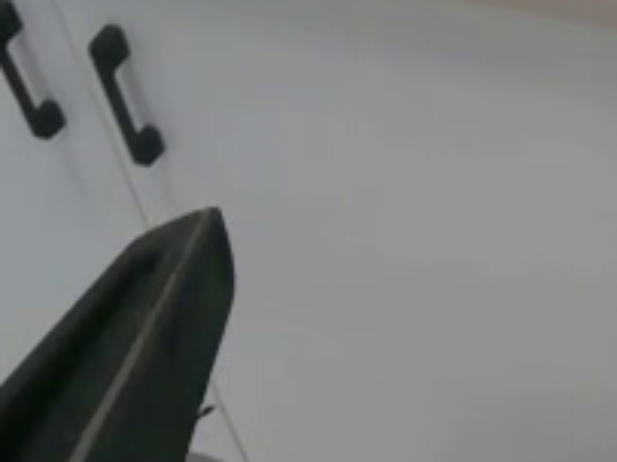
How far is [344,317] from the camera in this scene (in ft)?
2.55

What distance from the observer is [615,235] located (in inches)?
22.80

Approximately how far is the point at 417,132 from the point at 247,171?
146 millimetres

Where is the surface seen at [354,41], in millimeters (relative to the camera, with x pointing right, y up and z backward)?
(26, 104, -558)

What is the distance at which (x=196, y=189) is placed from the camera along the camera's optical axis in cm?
73.4

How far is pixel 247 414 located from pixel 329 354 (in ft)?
0.59

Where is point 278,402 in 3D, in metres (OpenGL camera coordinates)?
(-0.026, -0.158, -0.934)

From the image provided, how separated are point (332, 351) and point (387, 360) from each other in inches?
1.90

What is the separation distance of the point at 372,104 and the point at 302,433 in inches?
17.89

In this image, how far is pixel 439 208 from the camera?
2.071 ft

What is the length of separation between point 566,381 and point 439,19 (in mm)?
321

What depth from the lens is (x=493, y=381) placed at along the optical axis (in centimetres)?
75.6

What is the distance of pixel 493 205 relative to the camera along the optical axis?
0.61 metres

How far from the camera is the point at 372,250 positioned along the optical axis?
27.39 inches

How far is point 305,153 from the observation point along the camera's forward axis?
0.65m

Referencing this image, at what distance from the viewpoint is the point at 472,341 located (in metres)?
0.73

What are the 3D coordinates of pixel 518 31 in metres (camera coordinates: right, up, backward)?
(0.106, 0.102, -0.499)

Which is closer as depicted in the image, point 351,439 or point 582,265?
point 582,265

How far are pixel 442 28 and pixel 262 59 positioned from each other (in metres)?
0.12
